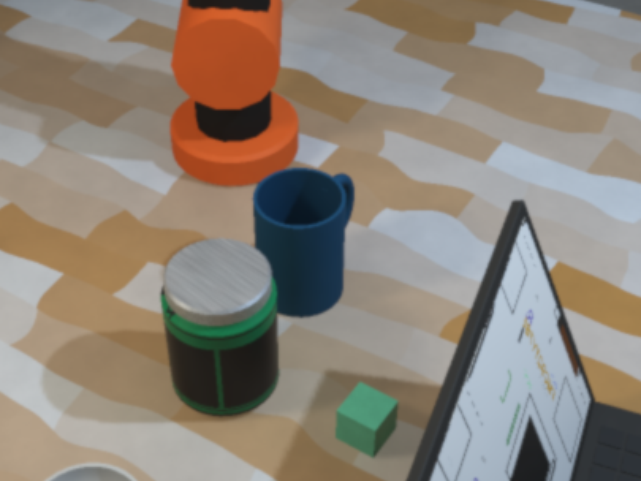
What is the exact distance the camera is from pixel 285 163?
1.02m

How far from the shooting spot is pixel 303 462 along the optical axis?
2.576 feet

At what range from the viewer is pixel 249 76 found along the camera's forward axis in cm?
93.7

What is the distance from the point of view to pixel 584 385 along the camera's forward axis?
2.613 ft

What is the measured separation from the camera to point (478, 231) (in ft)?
3.18

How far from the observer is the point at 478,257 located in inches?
37.18

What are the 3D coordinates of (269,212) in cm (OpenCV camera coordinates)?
(-4.2, -2.3, 89.0)

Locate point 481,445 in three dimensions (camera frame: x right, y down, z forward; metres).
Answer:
(0.092, 0.118, 0.627)

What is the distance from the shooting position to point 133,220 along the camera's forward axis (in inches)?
38.43

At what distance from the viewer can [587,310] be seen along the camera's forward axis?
89.9 centimetres

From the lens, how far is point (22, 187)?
3.312ft
